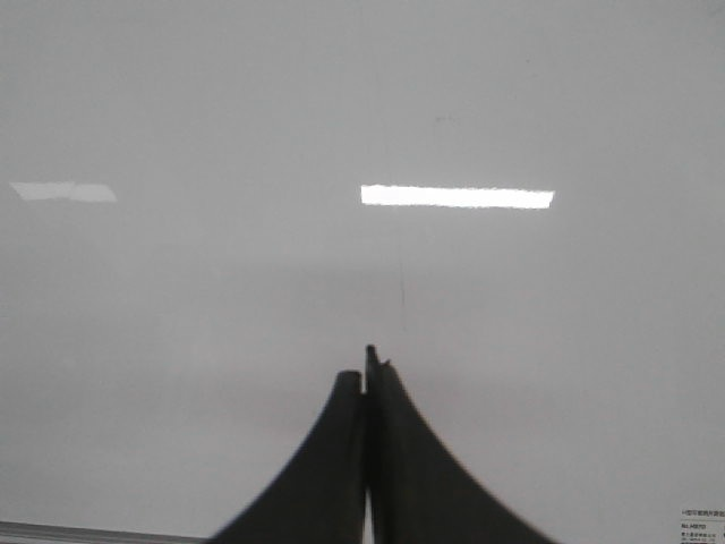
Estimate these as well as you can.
(1) I need the actual distance from pixel (502,236) to pixel (555,54), not the on-screen one. Report lengths in inches. Answer in a sentence.
Solution: distance from pixel (502,236) to pixel (555,54) is roughly 3.9 inches
(2) Depth estimate for pixel (387,135), please. Report lengths in inches. Answer in a sentence.
Solution: Pixel (387,135) is at a depth of 12.2 inches.
(3) What's the camera depth reading for pixel (298,423)? Report lengths in inches. Answer in a sentence.
Solution: From the lens, pixel (298,423) is about 12.6 inches away.
(4) Is pixel (614,281) less than 6 inches away from where the picture was taken? Reply YES or NO.
Solution: NO
(5) What is the Euclidean distance between pixel (387,135) and pixel (614,281)? Report lengths in inches. Answer in a sentence.
Solution: The straight-line distance between pixel (387,135) and pixel (614,281) is 5.7 inches.
